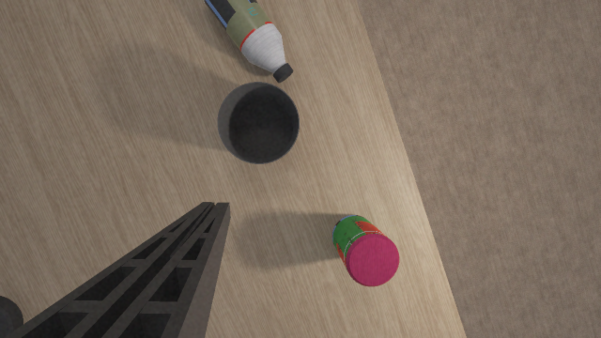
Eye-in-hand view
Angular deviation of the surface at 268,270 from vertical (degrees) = 90
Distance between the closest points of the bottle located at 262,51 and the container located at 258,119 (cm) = 2.2
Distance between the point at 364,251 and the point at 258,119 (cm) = 25.9
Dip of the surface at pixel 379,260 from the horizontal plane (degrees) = 0
